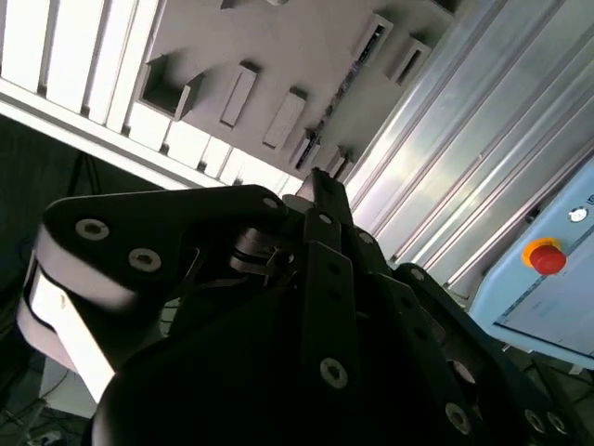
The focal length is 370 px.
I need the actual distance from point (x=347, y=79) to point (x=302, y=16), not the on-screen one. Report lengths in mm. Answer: 61
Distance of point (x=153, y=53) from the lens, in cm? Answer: 31.3
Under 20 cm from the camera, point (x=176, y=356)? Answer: yep
